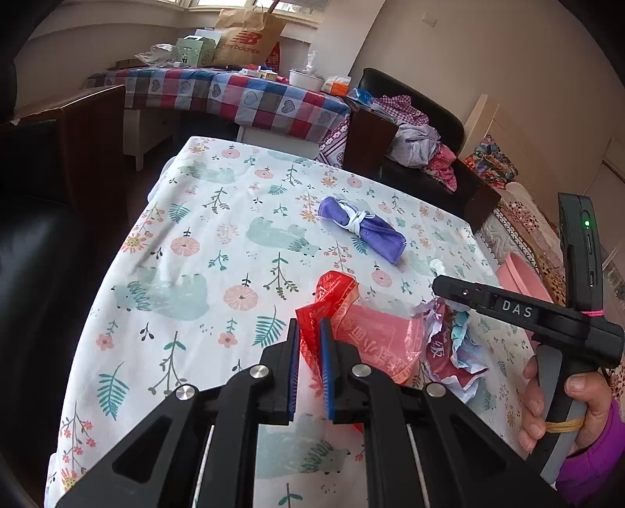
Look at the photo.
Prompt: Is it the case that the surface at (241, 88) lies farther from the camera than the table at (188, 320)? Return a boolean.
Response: true

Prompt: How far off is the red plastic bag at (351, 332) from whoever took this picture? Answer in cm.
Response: 14.3

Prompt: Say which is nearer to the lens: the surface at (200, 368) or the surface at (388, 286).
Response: surface at (200, 368)

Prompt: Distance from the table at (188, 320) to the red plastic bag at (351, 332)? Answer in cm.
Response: 10.1

